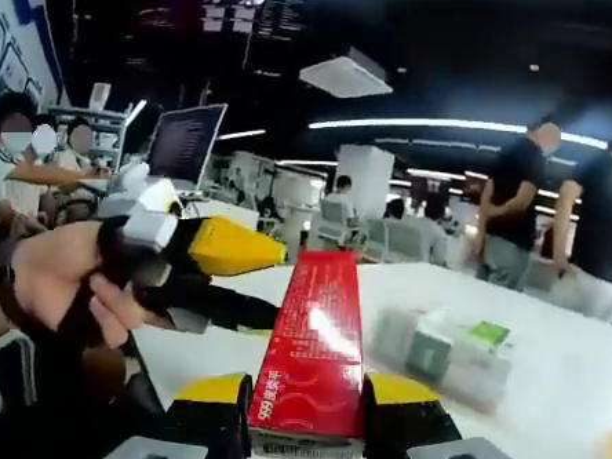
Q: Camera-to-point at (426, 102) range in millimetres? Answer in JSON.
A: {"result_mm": 3520}
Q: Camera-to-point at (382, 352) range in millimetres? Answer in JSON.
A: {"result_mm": 335}
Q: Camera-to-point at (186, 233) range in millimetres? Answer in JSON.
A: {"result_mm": 153}
